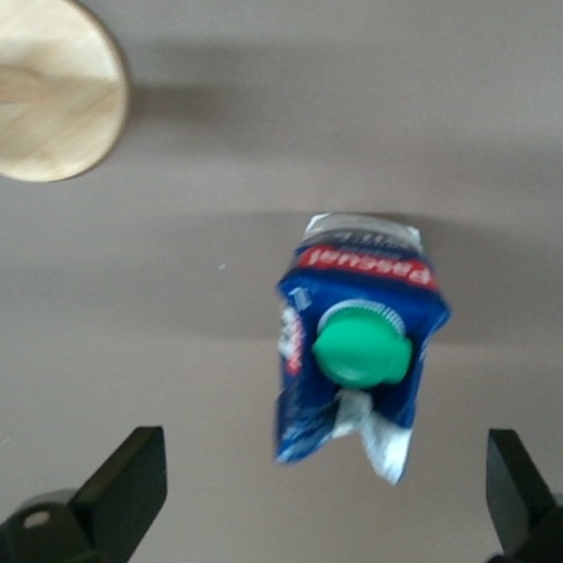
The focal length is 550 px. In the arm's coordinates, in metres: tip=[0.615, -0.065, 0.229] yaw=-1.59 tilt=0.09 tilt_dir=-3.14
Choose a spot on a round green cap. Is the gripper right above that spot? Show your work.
Round green cap: at (360, 350)
Spot straight below the gripper: (333, 391)
Offset right in the picture ≈ 0.011 m
Offset up in the picture ≈ 0.018 m
Picture right, in the arm's axes = (cos(yaw), sin(yaw)) = (cos(-1.59), sin(-1.59)) = (-0.019, -1.000)
Picture up, in the arm's axes = (-sin(yaw), cos(yaw)) = (1.000, -0.019)
Move = offset right × picture right + offset up × picture up = 0.011 × (-0.019, -1.000) + 0.018 × (1.000, -0.019) = (0.018, -0.011) m
New position = tip + move = (0.615, -0.065) + (0.018, -0.011) = (0.633, -0.076) m
Length of the move = √(0.018² + (-0.011)²) = 0.021 m
Lined up (within 0.02 m)? 0.021 ≥ 0.02, so no
